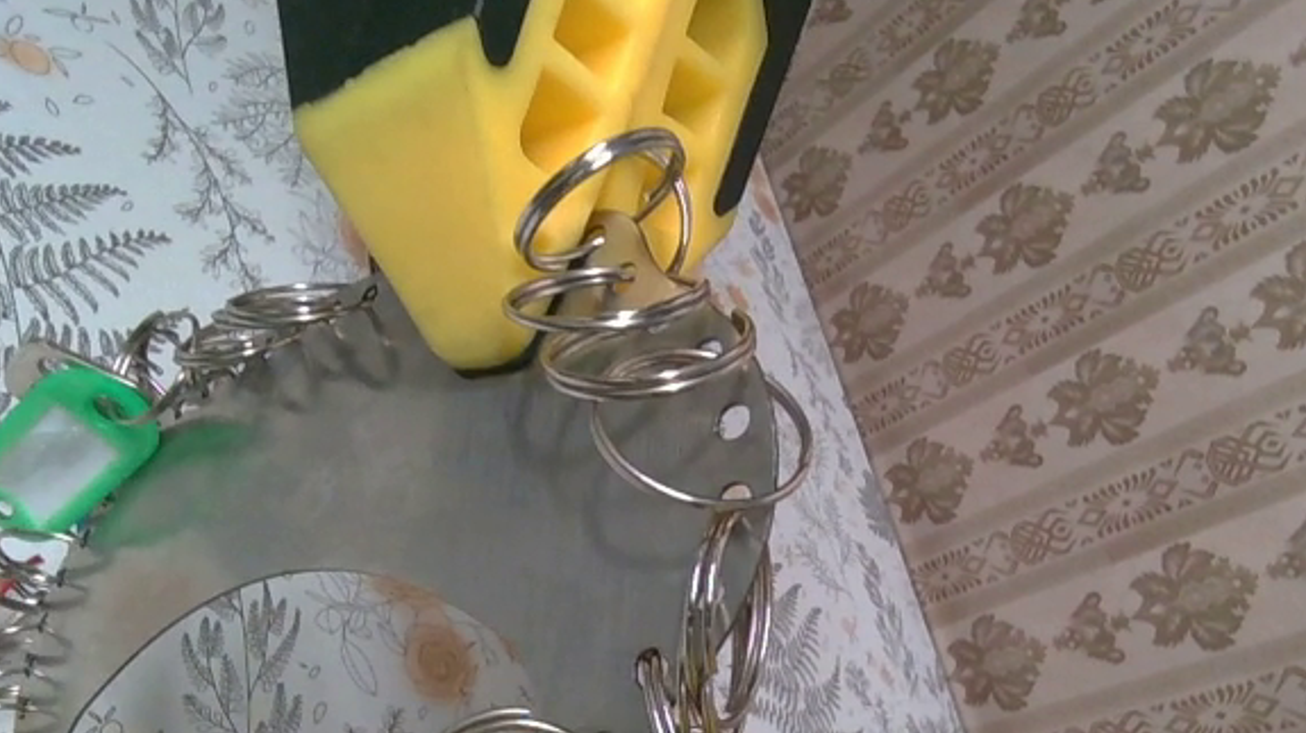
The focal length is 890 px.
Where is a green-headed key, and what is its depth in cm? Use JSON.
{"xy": [55, 457], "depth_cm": 16.8}
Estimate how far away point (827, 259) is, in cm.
74.4
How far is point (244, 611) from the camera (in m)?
0.28
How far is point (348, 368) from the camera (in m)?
0.15
